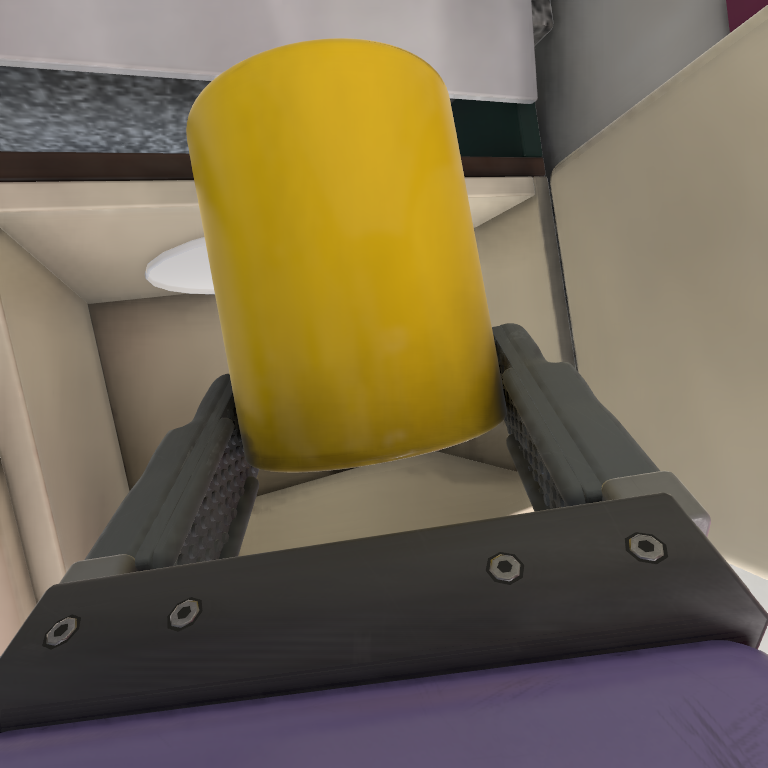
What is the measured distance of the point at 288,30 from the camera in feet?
0.82

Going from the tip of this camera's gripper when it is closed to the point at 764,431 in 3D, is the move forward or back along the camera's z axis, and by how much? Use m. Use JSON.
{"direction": "forward", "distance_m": 0.042}

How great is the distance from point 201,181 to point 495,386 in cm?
9.2

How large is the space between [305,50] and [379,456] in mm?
89

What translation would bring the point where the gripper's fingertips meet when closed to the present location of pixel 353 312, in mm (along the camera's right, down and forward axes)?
(-3, -16, -54)

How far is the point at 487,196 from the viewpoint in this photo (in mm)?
311

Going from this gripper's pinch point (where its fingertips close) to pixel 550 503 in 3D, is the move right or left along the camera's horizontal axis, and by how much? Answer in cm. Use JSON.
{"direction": "right", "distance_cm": 4.2}

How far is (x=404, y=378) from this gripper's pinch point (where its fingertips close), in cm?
5.3

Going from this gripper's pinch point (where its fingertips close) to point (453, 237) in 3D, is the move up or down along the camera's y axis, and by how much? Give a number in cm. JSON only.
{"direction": "up", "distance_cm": 3.6}

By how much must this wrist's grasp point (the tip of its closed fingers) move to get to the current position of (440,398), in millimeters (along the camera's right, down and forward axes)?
(17, 3, -49)

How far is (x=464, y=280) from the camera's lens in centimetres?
11.2

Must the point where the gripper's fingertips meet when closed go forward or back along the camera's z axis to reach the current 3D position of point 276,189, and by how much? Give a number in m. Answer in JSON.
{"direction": "back", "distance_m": 0.054}

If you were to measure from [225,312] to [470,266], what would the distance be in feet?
0.21

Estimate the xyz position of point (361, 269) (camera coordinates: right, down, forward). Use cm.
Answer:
(-0.5, -2.5, 10.0)

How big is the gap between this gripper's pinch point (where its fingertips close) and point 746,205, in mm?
171

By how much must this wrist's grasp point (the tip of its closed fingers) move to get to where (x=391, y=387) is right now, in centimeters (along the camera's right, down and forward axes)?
(0.6, 0.0, -5.2)

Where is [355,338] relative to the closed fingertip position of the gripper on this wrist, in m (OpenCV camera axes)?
(-0.002, -0.011, -0.054)

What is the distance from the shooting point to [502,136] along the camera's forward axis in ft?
1.20

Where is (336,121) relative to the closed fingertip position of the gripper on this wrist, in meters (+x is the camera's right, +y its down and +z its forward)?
(-0.006, -0.057, -0.055)

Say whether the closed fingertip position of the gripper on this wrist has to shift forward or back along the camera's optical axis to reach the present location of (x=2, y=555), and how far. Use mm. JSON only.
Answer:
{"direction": "forward", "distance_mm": 35}
